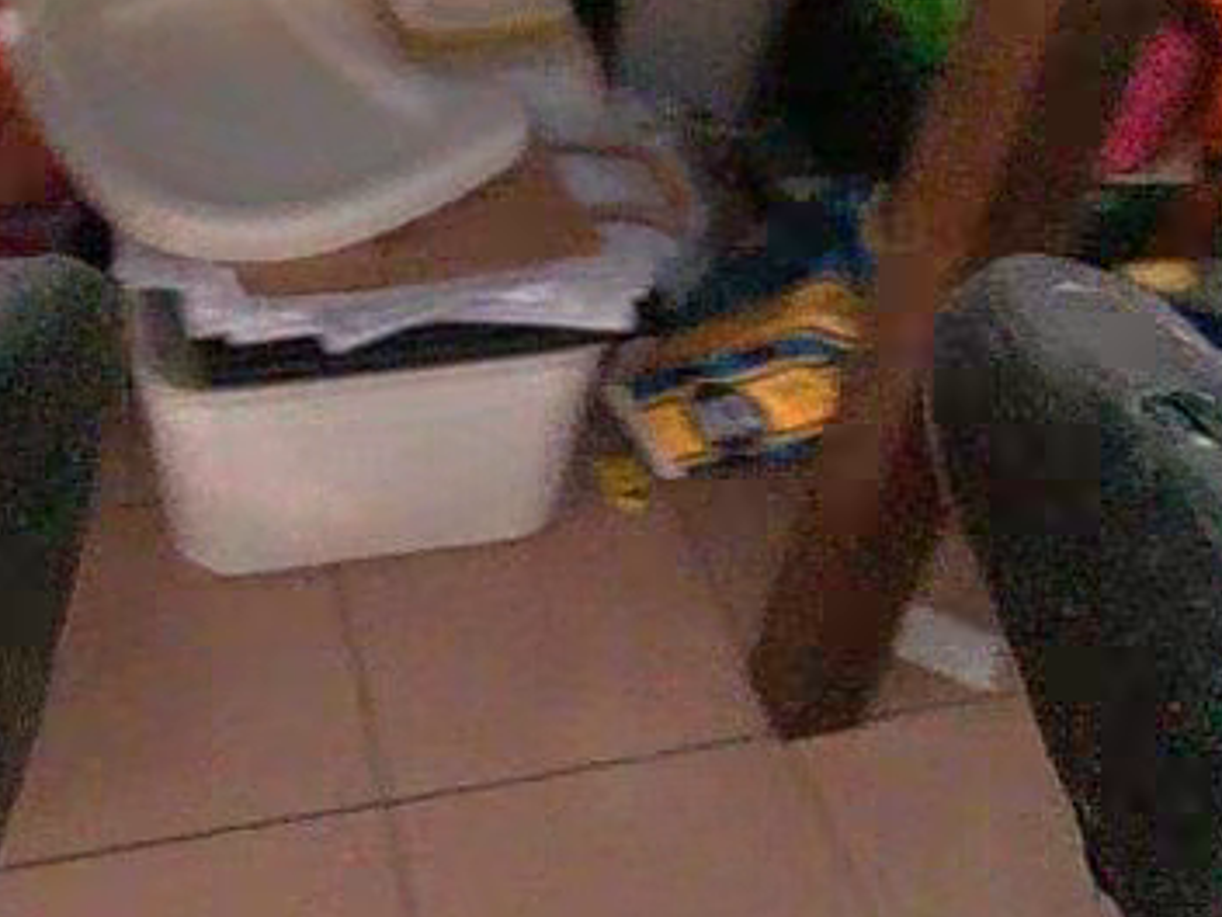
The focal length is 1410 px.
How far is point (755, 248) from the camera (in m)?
1.10
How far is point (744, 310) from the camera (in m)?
1.07
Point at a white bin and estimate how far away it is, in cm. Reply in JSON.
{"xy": [366, 432], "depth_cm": 100.3}
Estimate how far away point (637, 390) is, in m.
1.10
